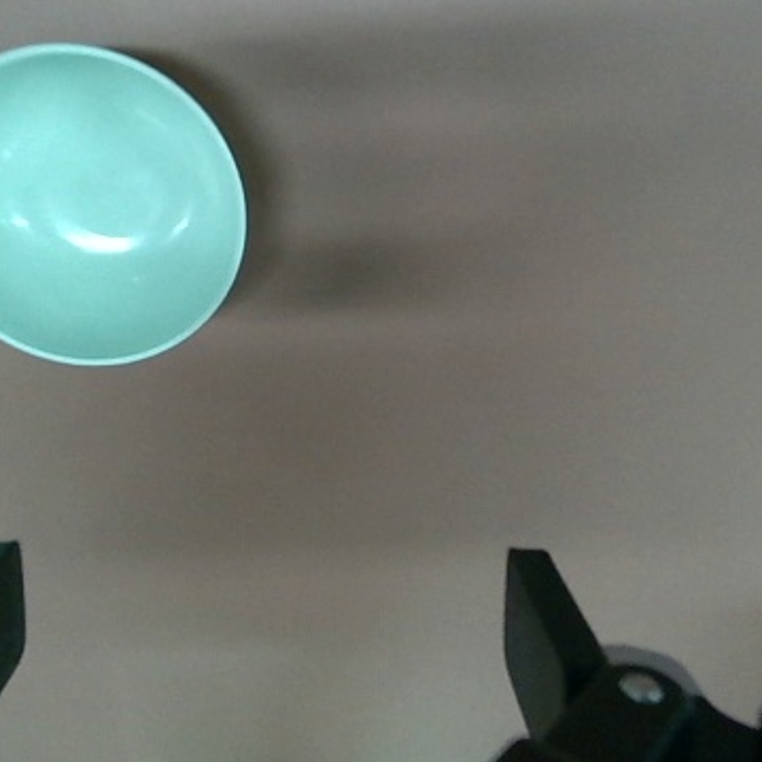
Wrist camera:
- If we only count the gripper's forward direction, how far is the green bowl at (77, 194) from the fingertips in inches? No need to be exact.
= 9
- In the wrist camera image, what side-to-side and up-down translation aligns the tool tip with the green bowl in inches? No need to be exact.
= 4 to the left, 3 up
